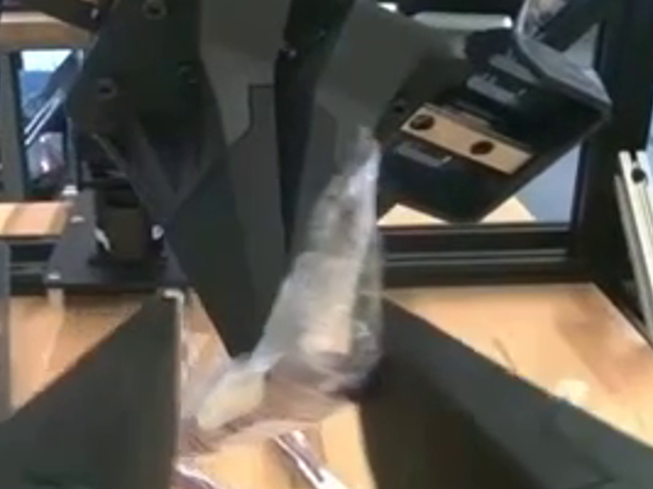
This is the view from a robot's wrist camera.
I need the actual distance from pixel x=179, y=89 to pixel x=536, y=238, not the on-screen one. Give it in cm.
55.6 cm

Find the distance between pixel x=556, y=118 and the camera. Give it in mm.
210 mm

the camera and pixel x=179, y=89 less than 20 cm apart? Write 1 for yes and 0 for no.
1

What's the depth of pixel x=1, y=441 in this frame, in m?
0.062 m

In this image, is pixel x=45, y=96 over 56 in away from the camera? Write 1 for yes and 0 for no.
1

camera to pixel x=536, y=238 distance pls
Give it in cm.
68.0 cm

